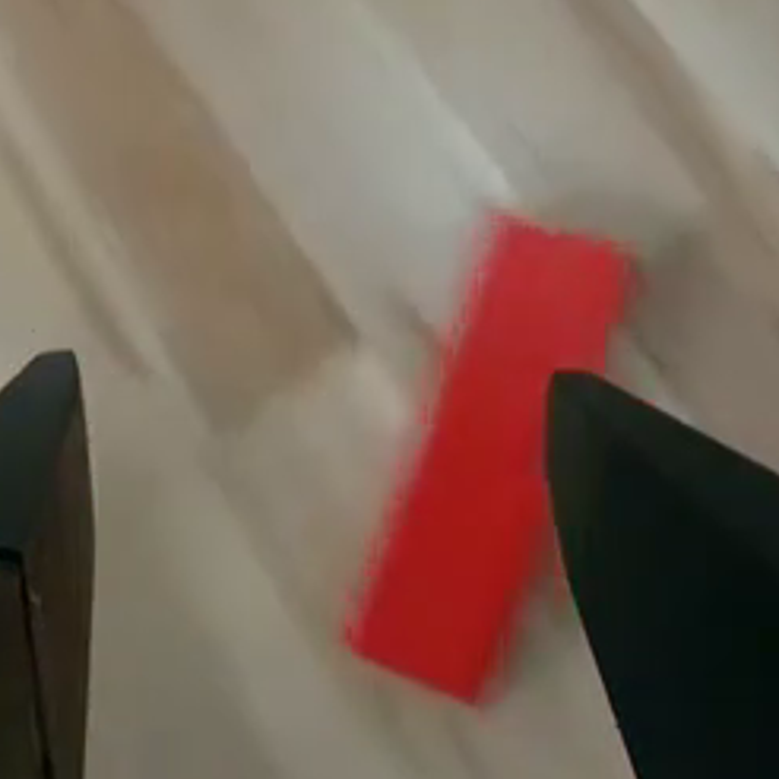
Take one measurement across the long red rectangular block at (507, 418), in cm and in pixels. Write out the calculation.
True size ~ 8.9 cm
Opposite edges: (414, 678), (574, 234)
Size in the image = sqrt((574 - 414)**2 + (678 - 234)**2) = 472 px
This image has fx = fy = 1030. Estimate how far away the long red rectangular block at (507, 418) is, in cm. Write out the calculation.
Depth = focal length * true size / size in the image = 1030 * 8.9 / 472 = 19.4 cm
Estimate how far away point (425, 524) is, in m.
0.194
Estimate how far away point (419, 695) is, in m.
0.201
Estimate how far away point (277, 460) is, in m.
0.217
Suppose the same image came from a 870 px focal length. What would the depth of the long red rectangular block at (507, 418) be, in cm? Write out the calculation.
Depth = focal length * true size / size in the image = 870 * 8.9 / 472 = 16.4 cm
